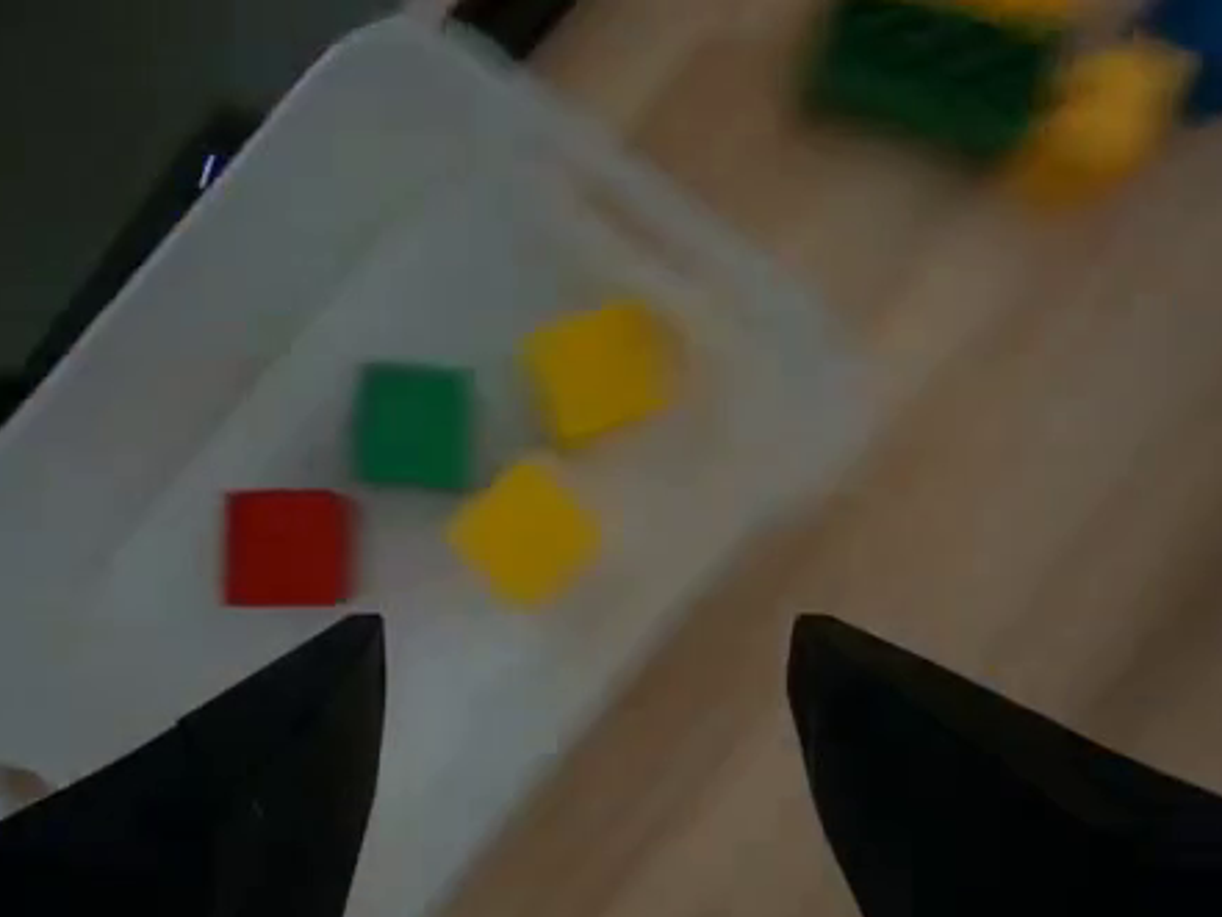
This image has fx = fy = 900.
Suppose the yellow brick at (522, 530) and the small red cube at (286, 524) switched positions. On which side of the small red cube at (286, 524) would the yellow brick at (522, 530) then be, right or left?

left

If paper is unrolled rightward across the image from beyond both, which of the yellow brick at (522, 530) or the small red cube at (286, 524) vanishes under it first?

the small red cube

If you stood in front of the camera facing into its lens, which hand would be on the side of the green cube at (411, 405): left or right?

right

